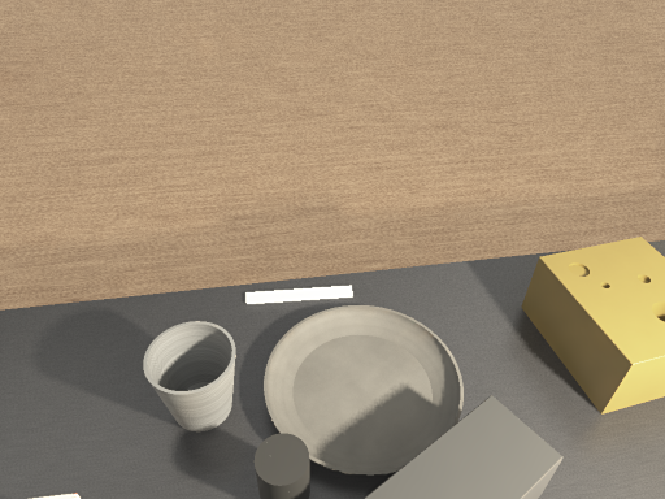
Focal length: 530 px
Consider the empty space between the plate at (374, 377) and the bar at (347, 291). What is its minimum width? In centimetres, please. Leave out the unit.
3

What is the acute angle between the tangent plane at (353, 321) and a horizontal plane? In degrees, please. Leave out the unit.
31

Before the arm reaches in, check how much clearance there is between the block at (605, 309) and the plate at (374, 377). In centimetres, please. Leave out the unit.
11

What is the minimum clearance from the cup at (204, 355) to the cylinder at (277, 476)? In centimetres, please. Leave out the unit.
6

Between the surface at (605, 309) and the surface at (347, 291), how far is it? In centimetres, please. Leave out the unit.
26

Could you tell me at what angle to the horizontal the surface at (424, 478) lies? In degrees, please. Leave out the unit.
0

